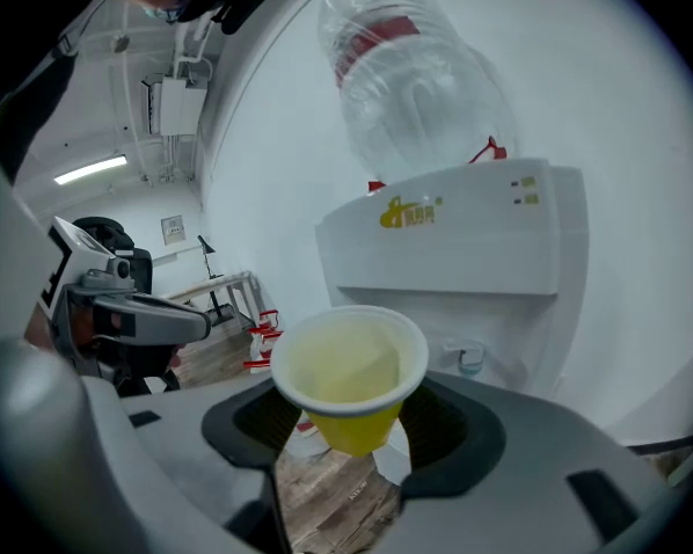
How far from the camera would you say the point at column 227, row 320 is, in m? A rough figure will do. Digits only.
2.18

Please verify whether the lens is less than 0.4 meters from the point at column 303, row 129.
No

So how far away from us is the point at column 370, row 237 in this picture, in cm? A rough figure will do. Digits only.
18

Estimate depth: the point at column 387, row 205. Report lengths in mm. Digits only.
155

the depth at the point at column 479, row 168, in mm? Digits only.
95

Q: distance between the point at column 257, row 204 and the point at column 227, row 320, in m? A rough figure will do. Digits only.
2.00

